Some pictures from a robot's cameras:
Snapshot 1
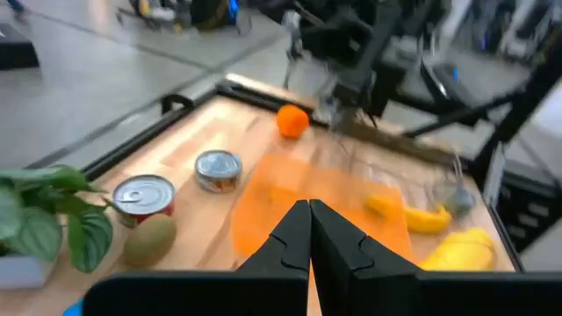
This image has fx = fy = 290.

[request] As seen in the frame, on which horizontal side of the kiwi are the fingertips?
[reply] right
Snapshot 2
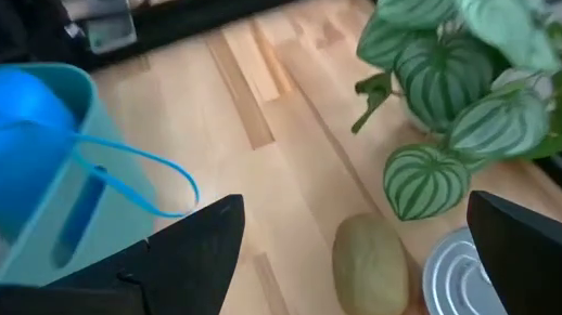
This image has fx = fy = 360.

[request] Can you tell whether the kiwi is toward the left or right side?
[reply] right
